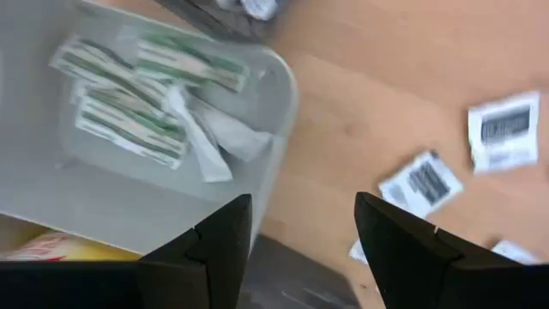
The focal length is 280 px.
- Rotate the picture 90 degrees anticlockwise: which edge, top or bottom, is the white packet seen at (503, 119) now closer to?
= top
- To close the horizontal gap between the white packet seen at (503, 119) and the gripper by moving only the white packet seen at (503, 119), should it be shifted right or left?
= left
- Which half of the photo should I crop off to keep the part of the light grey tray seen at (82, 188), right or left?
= right
